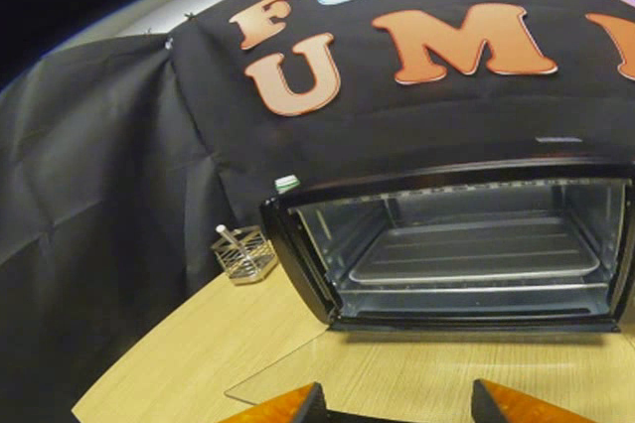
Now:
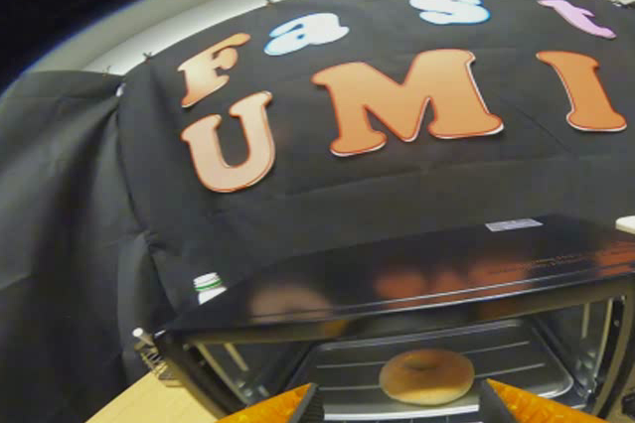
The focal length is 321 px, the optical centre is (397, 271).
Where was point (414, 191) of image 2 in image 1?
[472, 116]
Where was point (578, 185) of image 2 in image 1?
[621, 125]
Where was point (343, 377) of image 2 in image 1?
[407, 253]
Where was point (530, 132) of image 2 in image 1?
[582, 76]
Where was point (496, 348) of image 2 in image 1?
[540, 236]
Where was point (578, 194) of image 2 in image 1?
[621, 133]
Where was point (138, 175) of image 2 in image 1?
[203, 106]
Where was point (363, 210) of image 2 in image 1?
[425, 131]
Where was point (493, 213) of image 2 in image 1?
[543, 141]
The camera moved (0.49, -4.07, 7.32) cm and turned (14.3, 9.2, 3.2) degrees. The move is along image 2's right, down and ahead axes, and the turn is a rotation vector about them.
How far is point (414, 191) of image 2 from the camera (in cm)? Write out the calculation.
Match in image 1: (472, 116)
Lens distortion: too large to triangulate
Depth by eye ≈ 57.4 cm
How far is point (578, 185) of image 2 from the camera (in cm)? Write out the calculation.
Match in image 1: (621, 125)
Lens distortion: too large to triangulate
Depth by eye ≈ 52.8 cm
